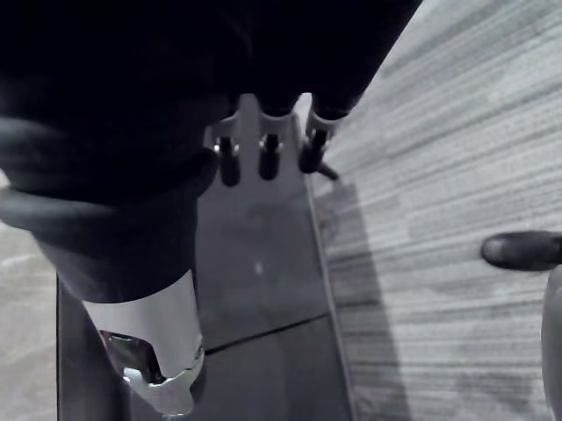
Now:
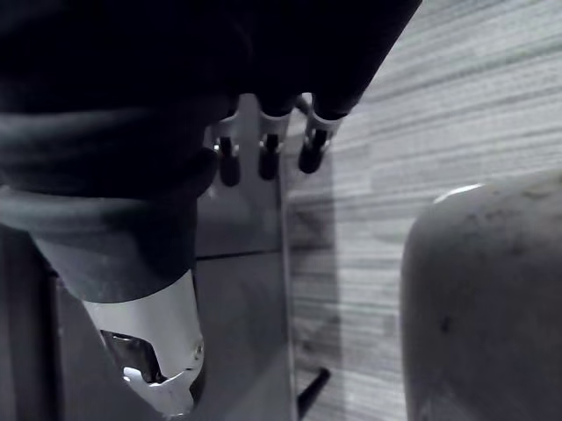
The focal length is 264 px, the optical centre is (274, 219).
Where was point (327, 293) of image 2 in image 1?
[384, 354]
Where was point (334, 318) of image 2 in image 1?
[397, 384]
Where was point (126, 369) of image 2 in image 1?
on the gripper
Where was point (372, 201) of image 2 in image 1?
[414, 249]
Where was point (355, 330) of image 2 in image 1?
[424, 395]
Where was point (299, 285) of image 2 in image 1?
[350, 347]
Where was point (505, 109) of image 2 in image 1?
[533, 144]
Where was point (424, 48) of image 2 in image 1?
[435, 102]
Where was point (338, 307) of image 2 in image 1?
[399, 370]
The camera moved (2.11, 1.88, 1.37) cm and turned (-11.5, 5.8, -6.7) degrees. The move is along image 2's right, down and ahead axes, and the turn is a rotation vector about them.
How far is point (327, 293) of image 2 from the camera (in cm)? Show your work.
Same point in image 1: (384, 354)
Lens distortion: small
Corrected for the turn = (384, 354) rotated by (11.5, -5.8, 6.7) degrees = (335, 298)
Shift in x = 335 − 327 = 8 px, too small to triangulate
Estimated depth ≈ 63.8 cm
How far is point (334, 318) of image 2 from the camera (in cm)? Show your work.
Same point in image 1: (397, 384)
Lens distortion: small
Corrected for the turn = (397, 384) rotated by (11.5, -5.8, 6.7) degrees = (341, 323)
Shift in x = 341 − 334 = 7 px, too small to triangulate
Estimated depth ≈ 63.1 cm
